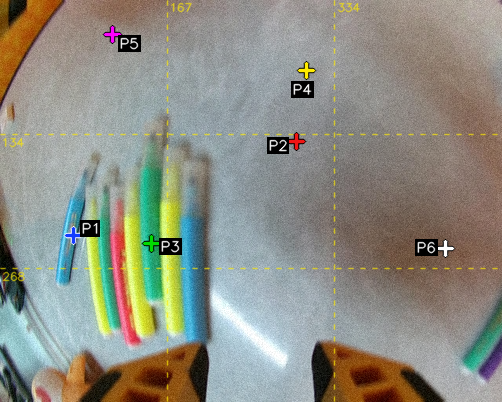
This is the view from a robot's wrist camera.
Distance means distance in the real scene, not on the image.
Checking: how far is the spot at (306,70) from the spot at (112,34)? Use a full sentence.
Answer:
As the crow flies, the spot at (306,70) to the spot at (112,34) is 21.5 cm.
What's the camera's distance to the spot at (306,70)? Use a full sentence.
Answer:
The scene depth at the spot at (306,70) is 15.6 cm.
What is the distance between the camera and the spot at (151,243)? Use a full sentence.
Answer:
In camera coordinates, the spot at (151,243) has a depth of 17.0 cm.
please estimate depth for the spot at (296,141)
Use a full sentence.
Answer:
The spot at (296,141) lies at roughly 15.9 cm from the camera.
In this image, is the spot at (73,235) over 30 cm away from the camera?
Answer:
No.
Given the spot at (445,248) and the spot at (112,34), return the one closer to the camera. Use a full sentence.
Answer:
When the spot at (445,248) and the spot at (112,34) are compared by distance to the camera, the closer is the spot at (445,248).
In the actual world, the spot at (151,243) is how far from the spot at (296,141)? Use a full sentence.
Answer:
Between the spot at (151,243) and the spot at (296,141), the distance is 11.7 cm.
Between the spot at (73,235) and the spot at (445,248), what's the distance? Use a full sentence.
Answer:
The actual distance between the spot at (73,235) and the spot at (445,248) is close to 30.0 cm.
